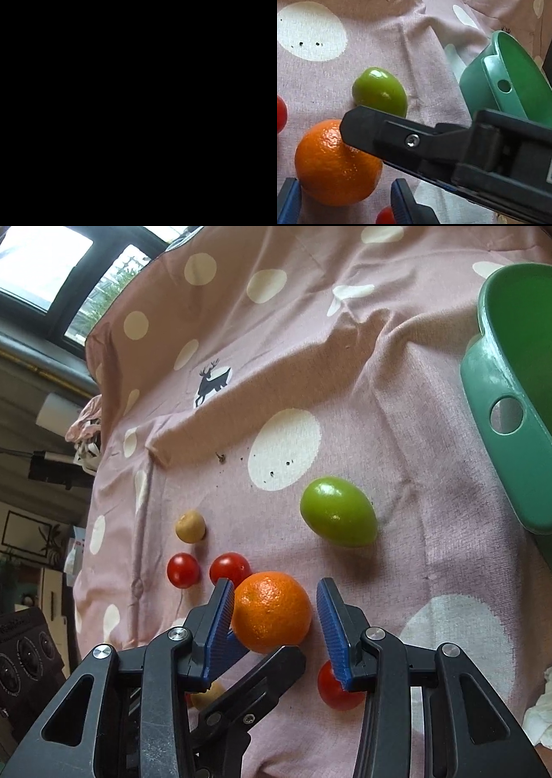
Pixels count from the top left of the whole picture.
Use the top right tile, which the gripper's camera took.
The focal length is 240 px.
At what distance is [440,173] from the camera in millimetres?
78

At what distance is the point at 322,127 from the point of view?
0.378 feet

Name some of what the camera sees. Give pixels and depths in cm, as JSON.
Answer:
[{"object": "green fruit", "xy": [380, 91], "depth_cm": 16.4}, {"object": "orange", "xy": [338, 164], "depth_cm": 10.6}]

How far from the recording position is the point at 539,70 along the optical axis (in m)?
0.334

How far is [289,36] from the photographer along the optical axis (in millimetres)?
167

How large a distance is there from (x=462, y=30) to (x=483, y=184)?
328 mm

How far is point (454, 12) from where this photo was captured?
1.386 ft

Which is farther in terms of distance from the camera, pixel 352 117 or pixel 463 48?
pixel 463 48

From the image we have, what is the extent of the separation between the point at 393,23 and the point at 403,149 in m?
0.182

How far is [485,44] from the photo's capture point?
17.23 inches

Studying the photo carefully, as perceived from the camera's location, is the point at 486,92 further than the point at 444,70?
No

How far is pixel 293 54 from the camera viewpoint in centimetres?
16.2

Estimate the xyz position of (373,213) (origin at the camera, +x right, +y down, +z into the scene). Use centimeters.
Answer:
(-2.4, 6.5, 14.7)

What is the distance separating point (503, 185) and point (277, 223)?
0.076 m

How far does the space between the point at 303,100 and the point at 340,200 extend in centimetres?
7.7

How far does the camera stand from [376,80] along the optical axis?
164 millimetres

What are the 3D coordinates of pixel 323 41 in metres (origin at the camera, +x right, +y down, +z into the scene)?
(-0.074, -0.060, 0.188)

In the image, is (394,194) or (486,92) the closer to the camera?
(394,194)
